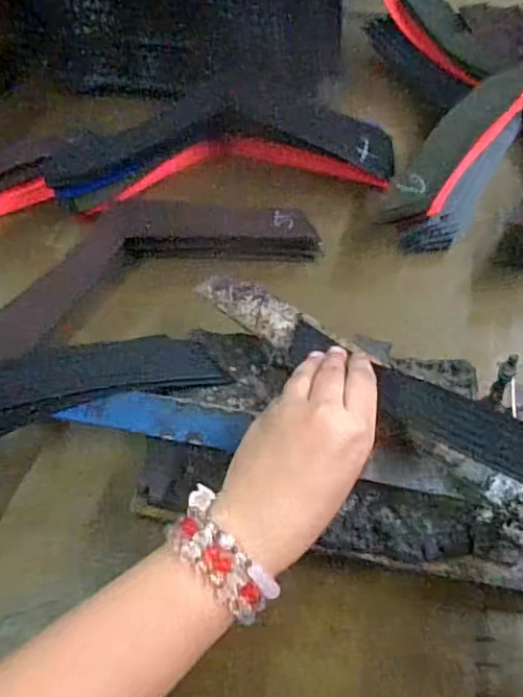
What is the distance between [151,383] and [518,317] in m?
0.320

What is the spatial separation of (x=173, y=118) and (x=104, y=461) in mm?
374

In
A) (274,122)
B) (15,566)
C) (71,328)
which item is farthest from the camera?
(274,122)

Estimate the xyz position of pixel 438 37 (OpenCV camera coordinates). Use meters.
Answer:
(0.192, -0.335, 0.645)

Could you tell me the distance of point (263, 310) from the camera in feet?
1.412

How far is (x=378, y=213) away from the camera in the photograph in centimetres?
59.0

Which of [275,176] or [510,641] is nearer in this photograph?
[510,641]

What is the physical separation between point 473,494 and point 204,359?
213 mm

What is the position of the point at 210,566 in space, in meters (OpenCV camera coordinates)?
(-0.025, 0.106, 0.286)

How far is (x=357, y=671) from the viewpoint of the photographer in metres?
0.367

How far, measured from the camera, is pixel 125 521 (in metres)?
0.436

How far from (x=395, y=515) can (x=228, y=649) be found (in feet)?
0.451

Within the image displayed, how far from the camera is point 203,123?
0.623 m

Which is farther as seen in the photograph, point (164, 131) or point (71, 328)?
point (164, 131)

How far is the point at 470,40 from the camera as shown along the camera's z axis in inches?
25.01

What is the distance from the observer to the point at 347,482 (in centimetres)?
31.6

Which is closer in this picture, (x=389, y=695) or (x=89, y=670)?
(x=89, y=670)

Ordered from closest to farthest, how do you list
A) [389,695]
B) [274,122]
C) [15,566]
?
[389,695], [15,566], [274,122]

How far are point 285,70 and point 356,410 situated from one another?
407 millimetres

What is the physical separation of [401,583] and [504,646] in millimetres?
72

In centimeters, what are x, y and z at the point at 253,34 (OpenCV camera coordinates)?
(-0.8, -30.3, 58.4)

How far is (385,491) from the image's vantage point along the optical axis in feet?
1.256

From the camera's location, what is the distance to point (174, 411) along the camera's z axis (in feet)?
1.306
